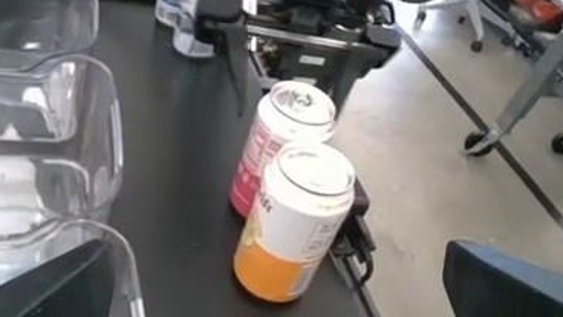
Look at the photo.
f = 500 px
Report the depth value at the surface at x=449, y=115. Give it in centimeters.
Looks like 254.3 cm.

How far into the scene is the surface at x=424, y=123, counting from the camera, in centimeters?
Somewhere near 241.1 cm.

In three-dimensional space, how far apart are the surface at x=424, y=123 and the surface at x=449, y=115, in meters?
Roughly 0.208 m.

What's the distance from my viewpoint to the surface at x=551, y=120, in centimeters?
Its depth is about 283.3 cm.

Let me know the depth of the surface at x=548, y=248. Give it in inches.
77.6 in from the camera.

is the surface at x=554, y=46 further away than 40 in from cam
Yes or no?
yes

